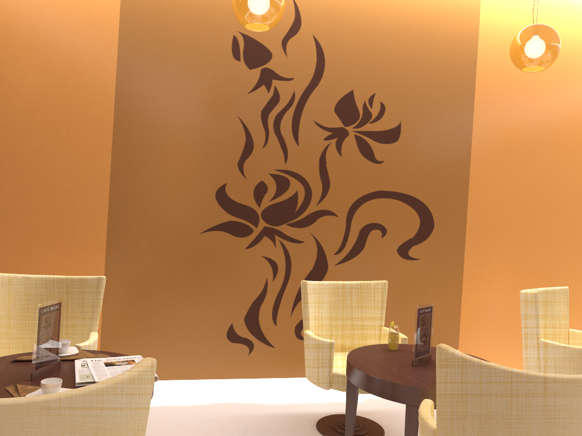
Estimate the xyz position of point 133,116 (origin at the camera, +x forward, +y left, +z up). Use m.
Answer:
(3.89, 1.22, 0.78)

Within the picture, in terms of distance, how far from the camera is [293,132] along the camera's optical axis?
4202 mm

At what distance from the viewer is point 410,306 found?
4493 mm

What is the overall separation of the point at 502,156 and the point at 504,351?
1827 mm

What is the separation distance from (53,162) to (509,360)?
14.2ft

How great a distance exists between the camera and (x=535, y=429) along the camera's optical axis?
172cm

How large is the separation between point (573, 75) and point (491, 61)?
0.91m

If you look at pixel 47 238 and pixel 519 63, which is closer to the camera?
pixel 519 63

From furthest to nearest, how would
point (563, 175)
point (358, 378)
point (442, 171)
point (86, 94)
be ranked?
point (563, 175), point (442, 171), point (86, 94), point (358, 378)

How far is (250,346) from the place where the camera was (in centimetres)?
415

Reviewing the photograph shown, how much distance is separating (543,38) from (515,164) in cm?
183

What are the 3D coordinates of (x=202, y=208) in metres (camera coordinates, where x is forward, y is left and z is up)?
(4.04, 0.71, 0.08)

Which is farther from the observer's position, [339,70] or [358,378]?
[339,70]

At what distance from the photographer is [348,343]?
3.82 meters

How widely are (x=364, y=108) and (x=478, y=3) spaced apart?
150 centimetres

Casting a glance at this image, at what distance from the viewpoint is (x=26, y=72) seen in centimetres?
371

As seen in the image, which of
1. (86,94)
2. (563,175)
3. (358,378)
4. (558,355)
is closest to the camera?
(358,378)

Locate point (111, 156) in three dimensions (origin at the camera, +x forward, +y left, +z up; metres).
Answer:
(3.86, 1.38, 0.47)

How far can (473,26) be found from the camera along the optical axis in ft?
15.0

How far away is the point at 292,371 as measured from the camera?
4.24m

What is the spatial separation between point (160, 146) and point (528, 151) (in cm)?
335

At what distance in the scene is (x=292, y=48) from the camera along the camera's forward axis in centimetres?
418

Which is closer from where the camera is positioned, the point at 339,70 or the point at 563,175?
the point at 339,70
